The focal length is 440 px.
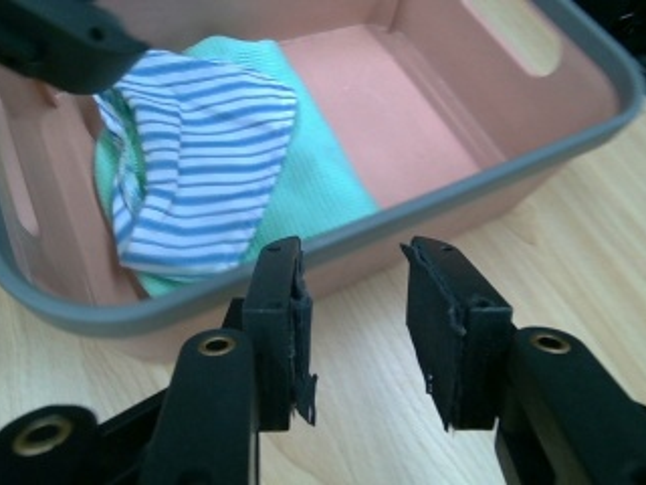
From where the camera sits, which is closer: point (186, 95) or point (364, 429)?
point (364, 429)

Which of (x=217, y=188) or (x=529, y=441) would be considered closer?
(x=529, y=441)

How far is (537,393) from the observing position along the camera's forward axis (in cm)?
6.1

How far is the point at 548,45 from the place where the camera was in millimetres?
240

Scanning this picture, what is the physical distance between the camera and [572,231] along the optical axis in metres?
0.27

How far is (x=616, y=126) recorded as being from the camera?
0.607 ft

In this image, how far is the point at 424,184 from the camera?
0.866ft

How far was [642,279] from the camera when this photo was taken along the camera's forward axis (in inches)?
10.35

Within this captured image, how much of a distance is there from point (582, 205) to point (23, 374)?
32.1 cm

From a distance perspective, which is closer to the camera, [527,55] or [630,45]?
[527,55]

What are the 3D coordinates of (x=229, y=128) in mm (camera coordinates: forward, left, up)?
(232, 50, 61)

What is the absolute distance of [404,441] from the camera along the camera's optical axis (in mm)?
197

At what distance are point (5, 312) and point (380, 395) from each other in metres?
0.17

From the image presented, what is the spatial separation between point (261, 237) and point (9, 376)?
12.3cm

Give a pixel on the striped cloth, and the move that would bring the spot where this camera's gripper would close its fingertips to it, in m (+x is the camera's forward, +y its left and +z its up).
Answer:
(194, 172), offset (0.103, 0.071, 0.041)

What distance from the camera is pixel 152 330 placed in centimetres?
12.5

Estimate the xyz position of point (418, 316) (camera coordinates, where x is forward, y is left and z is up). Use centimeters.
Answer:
(9.3, -2.0, -1.6)

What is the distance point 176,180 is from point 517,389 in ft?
0.57
